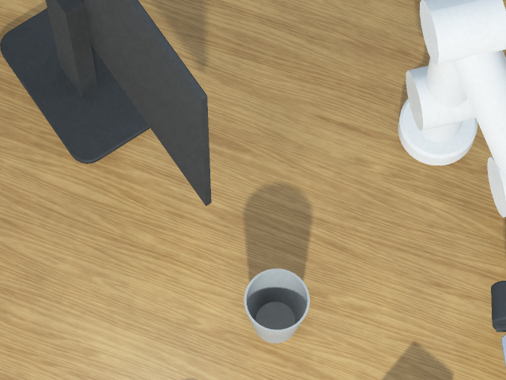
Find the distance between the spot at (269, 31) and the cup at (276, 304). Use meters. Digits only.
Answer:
0.38
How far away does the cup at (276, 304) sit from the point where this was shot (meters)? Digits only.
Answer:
2.44
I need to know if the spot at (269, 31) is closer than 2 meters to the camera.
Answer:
no
